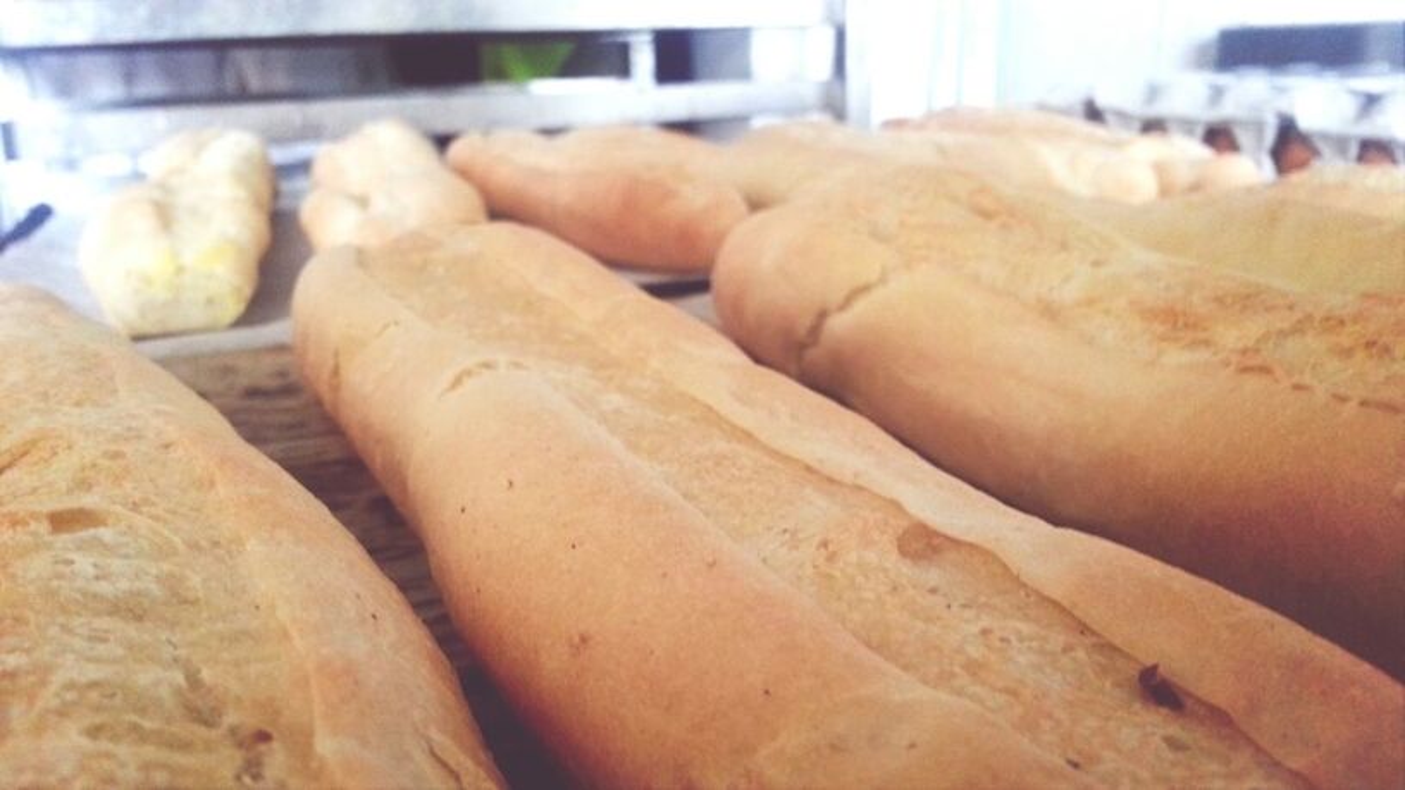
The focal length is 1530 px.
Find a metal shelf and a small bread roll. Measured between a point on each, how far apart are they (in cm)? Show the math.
Metal shelf: pixel (419, 114), depth ≈ 98.3 cm
Small bread roll: pixel (183, 236), depth ≈ 70.0 cm
Gap in the image plane ≈ 12.1 cm
Depth gap = 98.3 − 70.0 = 28.3 cm
Straight-line distance = √(gap in the image plane² + depth gap²) = √(12.1² + 28.3²) = 30.8 cm
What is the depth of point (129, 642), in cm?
41.4
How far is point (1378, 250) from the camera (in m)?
0.550
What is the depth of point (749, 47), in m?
1.084
